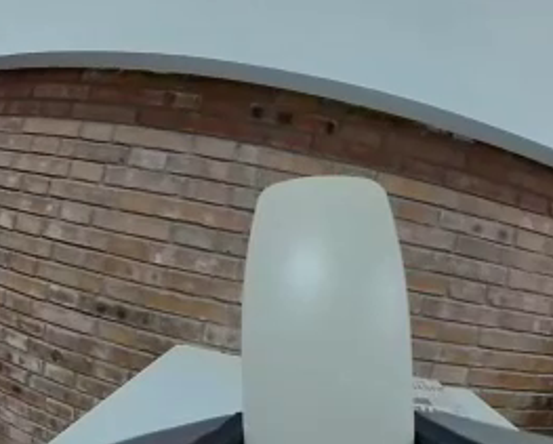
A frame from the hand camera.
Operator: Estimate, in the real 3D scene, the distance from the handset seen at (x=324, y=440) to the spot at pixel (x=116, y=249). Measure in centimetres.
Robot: roughly 88.2 cm
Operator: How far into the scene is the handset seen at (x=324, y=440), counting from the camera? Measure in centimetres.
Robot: roughly 6.4 cm
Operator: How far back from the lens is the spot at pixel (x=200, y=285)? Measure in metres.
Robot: roughly 0.798 m
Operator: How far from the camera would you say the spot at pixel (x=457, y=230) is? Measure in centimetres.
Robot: roughly 76.6 cm
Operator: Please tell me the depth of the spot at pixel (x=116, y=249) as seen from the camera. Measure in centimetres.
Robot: roughly 82.7 cm
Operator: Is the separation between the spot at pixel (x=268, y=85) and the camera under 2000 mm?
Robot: yes
